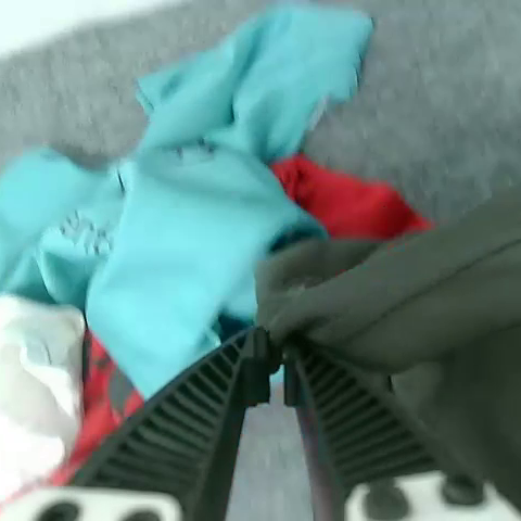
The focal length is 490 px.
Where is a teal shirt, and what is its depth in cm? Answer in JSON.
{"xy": [169, 216], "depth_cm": 20.4}
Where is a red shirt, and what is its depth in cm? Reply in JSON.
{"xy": [344, 205], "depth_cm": 25.7}
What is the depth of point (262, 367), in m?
0.12
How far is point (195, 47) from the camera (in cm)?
30.8
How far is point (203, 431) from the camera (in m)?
0.09
